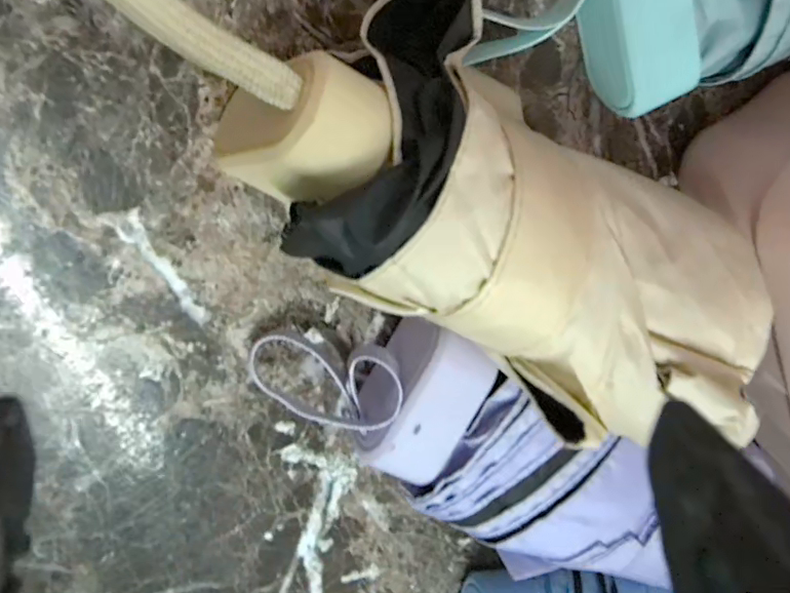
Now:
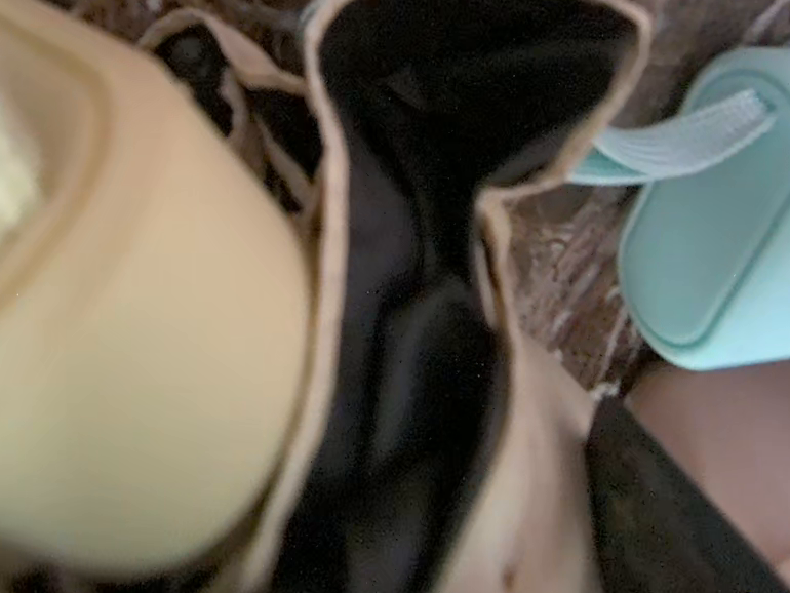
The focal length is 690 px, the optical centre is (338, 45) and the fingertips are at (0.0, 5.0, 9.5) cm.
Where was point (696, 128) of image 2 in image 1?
out of view
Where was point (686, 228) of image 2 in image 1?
[598, 48]
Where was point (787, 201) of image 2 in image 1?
[617, 7]
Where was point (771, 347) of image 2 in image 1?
[674, 83]
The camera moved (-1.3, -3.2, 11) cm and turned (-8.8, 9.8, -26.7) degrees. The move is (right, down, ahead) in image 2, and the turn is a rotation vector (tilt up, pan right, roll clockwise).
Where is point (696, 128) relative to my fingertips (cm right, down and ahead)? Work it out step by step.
Match in image 1: out of view, so can't triangulate
Estimated depth: about 10.5 cm
Right of the camera = (x - centre x) * depth / focal length = (696 - 338) * 10.5 / 690 = 5.4 cm
Down from the camera = (y - centre y) * depth / focal length = (128 - 45) * 10.5 / 690 = 1.3 cm
Offset = (right, down, depth) - fingertips = (5.4, 1.3, 10.5) - (0.0, 5.0, 9.5) = (5.4, -3.7, 1.0) cm
Between the fingers? no
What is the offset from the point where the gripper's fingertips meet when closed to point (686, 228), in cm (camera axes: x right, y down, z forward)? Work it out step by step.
Match in image 1: (598, 48)
Lens distortion: small
Without the rotation = (598, 48) rotated by (8.8, -9.8, 26.7) degrees = (470, 33)
Shift in x = 470 - 686 = -216 px
Pixels from centre = 470 - 338 = 132 px
Depth = (focal length * move right - pixels from centre * move ahead) / shift = (690 * (-1.3) - 132 * 11) / (-216) = (-897 - 1452) / (-216) = -2349 / (-216) = 10.9 cm
Right of the camera: about 5.5 cm
Down from the camera: about 2.7 cm
Offset = (right, down, depth) - fingertips = (5.5, 2.7, 10.9) - (0.0, 5.0, 9.5) = (5.5, -2.3, 1.4) cm
Between the fingers? no
